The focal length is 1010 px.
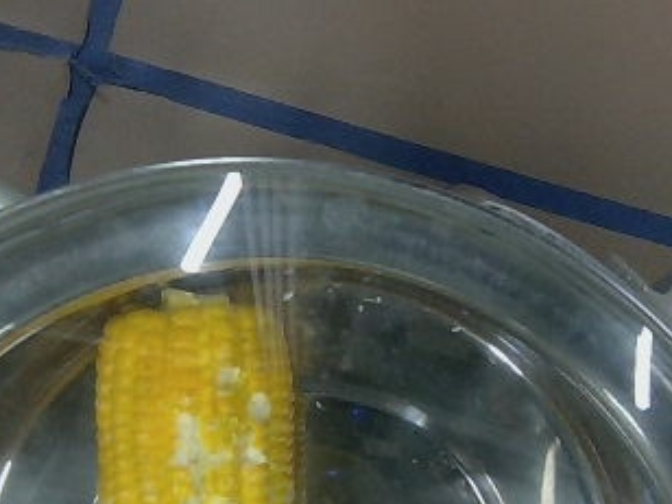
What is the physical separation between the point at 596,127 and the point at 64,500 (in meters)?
0.207

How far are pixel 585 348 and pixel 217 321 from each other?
8.3cm

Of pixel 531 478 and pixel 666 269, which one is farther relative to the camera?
pixel 666 269

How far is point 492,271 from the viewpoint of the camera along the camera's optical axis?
0.718 feet

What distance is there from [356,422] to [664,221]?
0.423 ft

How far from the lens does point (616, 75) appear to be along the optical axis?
0.343 metres

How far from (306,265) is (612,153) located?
6.22 inches

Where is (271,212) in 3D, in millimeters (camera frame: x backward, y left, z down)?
(-216, 13, -8)

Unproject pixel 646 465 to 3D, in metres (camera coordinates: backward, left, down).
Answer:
(-0.223, -0.070, 0.048)

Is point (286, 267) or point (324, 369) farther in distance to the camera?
point (324, 369)

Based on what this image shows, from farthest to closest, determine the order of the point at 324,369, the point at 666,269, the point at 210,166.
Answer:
the point at 666,269, the point at 324,369, the point at 210,166

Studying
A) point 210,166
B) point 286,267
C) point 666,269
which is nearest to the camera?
point 210,166

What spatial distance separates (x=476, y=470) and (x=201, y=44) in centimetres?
16.8

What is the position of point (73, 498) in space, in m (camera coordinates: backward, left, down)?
(-0.297, 0.075, 0.071)

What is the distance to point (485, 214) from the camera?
214 millimetres

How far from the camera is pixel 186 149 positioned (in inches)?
13.81

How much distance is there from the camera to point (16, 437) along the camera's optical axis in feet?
0.905

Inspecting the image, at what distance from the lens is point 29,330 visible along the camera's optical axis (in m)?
0.228

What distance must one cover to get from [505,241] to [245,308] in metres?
0.061

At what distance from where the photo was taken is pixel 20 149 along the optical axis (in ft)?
1.157

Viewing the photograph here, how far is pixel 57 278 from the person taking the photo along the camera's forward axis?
0.221m

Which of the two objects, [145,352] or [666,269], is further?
[666,269]

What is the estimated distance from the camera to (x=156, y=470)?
233mm
